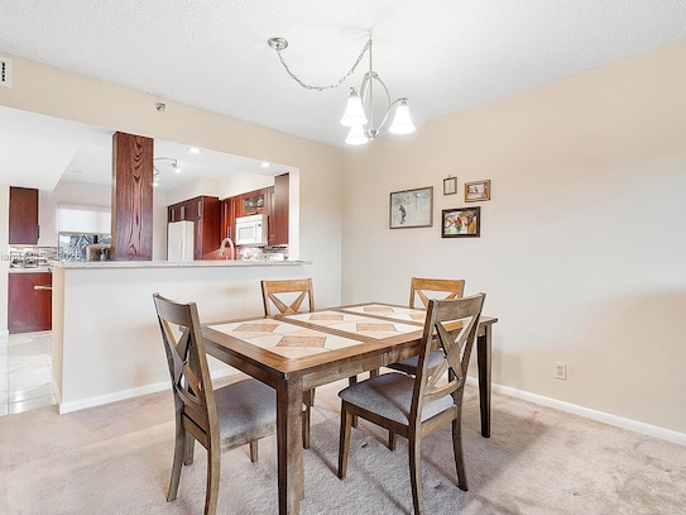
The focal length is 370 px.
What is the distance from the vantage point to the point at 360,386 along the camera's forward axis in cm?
182

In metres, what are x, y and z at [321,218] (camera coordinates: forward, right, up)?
(4.09, -0.25, 0.44)

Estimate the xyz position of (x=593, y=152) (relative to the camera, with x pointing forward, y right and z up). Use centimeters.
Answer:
(259, 169, 71)

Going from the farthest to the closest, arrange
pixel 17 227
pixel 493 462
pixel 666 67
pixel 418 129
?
pixel 17 227 → pixel 418 129 → pixel 666 67 → pixel 493 462

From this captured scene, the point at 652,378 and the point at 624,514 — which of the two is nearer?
the point at 624,514

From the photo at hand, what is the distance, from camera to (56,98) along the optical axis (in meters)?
2.35

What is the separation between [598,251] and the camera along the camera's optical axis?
2.57m

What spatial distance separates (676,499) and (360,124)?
2279 mm

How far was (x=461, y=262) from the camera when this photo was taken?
3.27 meters

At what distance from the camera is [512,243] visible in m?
2.98

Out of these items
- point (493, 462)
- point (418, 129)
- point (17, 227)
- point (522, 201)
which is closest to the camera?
point (493, 462)

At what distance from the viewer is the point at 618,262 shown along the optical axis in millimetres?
2489

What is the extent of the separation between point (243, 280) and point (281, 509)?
2.33 m

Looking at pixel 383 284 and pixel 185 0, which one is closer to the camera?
pixel 185 0

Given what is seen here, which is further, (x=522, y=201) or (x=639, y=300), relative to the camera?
(x=522, y=201)

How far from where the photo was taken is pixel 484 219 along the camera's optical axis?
313 cm

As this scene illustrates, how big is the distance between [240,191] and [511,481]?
4.54m

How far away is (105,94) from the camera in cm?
256

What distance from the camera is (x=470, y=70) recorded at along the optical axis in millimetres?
2550

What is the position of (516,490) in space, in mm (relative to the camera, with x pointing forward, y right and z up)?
(1747, 797, -1077)

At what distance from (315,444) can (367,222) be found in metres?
2.48

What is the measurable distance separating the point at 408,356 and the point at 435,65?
1923mm

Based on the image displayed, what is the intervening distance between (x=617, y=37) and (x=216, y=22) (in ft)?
7.55
